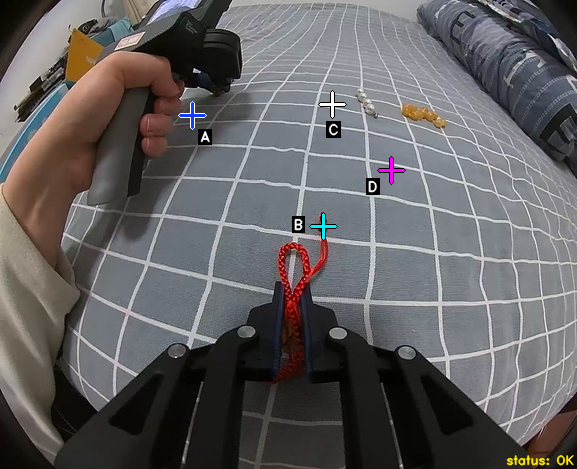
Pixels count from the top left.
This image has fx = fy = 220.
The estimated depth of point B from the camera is 13 centimeters.
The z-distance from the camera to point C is 20 centimeters.
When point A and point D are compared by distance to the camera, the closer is point D.
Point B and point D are 8 centimeters apart.
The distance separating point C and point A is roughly 15 centimeters.
